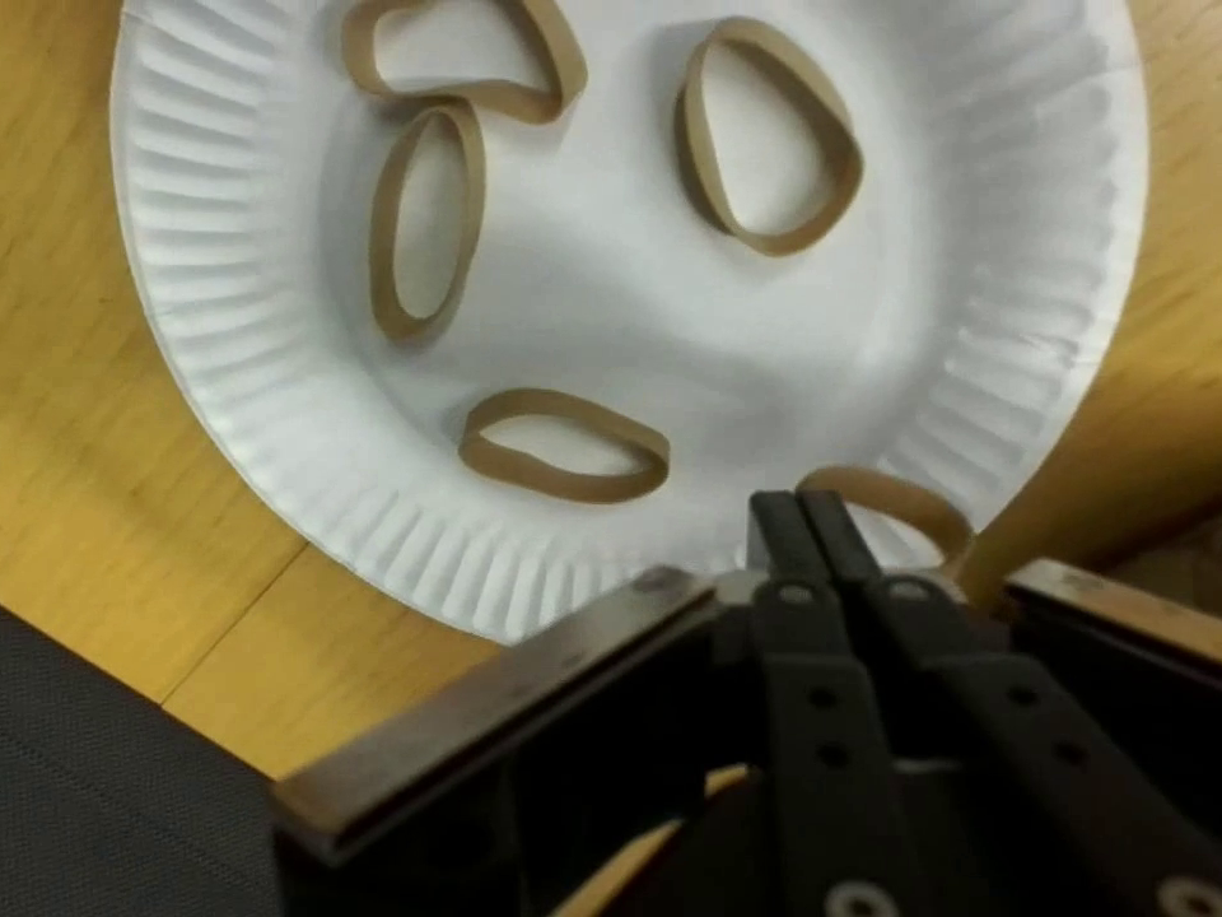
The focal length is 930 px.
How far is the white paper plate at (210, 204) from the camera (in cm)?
21.3
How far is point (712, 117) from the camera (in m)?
0.201
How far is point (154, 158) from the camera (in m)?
0.211
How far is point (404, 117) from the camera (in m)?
0.209
